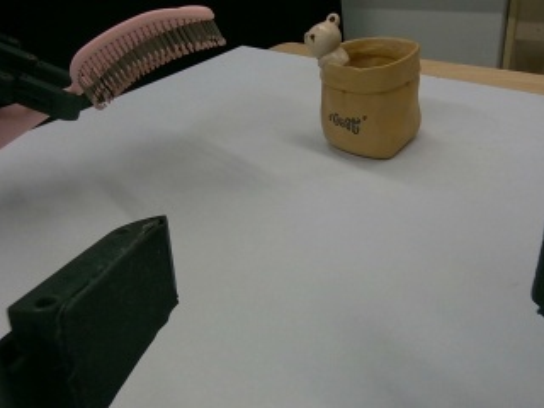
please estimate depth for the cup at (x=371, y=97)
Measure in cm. It's about 27.0 centimetres away.
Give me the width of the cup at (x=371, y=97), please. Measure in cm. 7.5 centimetres wide.
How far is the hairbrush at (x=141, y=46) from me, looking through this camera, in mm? It's roughly 269 millimetres from the lens.
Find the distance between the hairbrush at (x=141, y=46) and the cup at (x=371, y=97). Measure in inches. I get 6.8 inches.
